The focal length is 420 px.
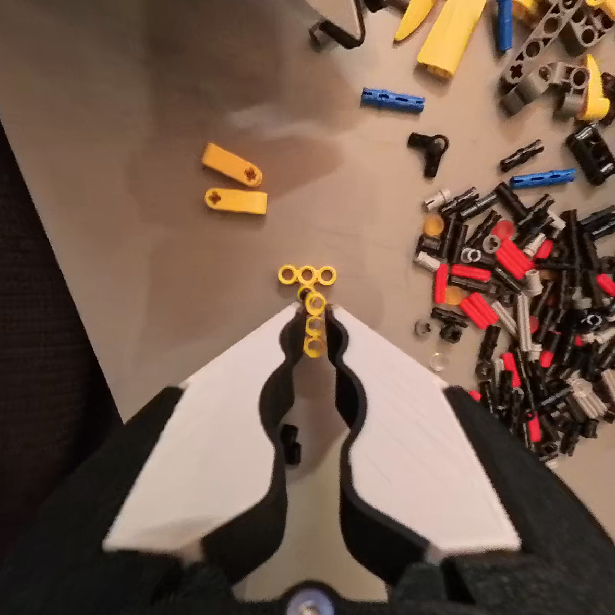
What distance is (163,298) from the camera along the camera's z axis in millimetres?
184

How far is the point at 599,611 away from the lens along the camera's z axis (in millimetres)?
51

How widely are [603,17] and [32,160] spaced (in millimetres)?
221

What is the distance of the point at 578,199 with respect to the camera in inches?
6.85

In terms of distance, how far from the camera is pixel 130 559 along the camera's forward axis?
0.060 metres

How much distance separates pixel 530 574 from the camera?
5.6 centimetres

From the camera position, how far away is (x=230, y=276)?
182mm

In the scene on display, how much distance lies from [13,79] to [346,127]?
127mm

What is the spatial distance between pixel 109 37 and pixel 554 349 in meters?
0.215

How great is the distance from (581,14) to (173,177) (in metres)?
0.162

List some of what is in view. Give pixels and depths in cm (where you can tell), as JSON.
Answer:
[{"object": "yellow three-hole crosspiece", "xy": [307, 275], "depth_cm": 18.1}, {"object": "grey table", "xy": [157, 76], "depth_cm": 17.2}, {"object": "small yellow holed beam", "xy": [314, 329]}]

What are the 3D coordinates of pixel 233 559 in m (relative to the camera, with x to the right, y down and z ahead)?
(-0.012, 0.041, 0.064)

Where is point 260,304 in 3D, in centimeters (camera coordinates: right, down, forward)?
(-2.0, 0.0, 18.3)

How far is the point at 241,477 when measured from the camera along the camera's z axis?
0.072 m

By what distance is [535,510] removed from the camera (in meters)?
0.065
